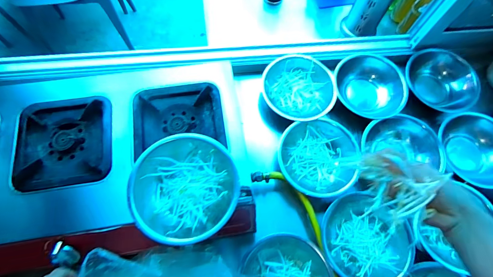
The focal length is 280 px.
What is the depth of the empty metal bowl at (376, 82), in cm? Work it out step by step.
Endpoints: (336, 85), (407, 85)
Actual size ≈ 18.9 cm
Size in the image = 407 − 336 = 71 px
Depth = focal length × actual size / size in the image = 280 × 18.9 / 71 = 74.5 cm
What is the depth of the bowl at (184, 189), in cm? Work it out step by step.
Endpoints: (127, 189), (240, 189)
Actual size ≈ 20.5 cm
Size in the image = 240 − 127 = 113 px
Depth = focal length × actual size / size in the image = 280 × 20.5 / 113 = 50.8 cm
